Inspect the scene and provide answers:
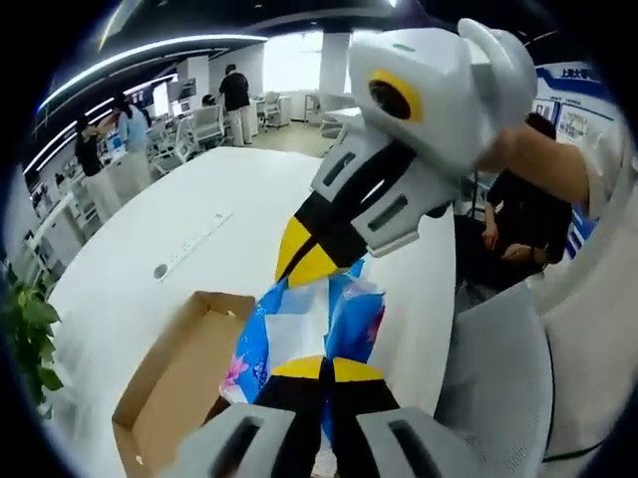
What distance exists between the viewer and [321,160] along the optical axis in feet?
2.518

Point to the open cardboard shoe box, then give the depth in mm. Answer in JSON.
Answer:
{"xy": [174, 382], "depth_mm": 203}

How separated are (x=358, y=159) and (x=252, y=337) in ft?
0.432

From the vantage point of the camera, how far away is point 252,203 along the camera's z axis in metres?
0.542

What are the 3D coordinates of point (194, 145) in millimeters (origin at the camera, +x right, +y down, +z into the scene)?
(-1859, -1573, 2152)

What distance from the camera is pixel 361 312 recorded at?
0.135 metres

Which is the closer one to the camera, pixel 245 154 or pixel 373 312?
pixel 373 312

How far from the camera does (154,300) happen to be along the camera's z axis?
0.316 metres

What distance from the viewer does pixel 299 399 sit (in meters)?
0.065

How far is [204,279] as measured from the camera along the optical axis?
1.199 ft

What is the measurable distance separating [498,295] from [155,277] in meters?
0.693

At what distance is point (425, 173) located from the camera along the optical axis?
9.9cm

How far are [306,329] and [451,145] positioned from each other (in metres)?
0.131

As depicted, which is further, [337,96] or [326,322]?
[337,96]

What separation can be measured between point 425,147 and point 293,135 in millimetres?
3934

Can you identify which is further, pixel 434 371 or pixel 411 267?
pixel 411 267

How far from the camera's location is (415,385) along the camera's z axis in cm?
26.2

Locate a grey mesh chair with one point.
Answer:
[498, 369]

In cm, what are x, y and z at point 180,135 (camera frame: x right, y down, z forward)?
(-169.6, -141.5, 163.9)
